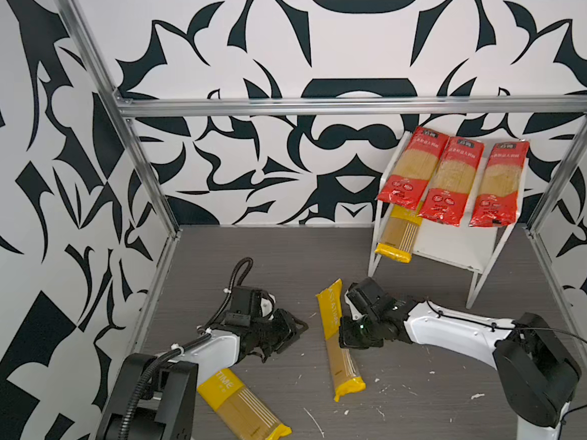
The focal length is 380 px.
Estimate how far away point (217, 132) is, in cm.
103.0
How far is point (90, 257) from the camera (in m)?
0.883
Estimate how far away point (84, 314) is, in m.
0.862
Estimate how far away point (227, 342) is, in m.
0.644
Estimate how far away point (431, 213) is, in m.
0.779
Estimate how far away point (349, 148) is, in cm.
107.7
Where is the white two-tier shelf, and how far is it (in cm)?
(472, 249), 96.4 cm
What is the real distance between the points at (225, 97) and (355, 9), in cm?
37.2
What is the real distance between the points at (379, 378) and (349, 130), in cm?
65.4
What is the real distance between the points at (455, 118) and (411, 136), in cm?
15.9
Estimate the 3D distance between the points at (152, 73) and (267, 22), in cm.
30.9
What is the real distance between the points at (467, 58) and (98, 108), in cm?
88.8
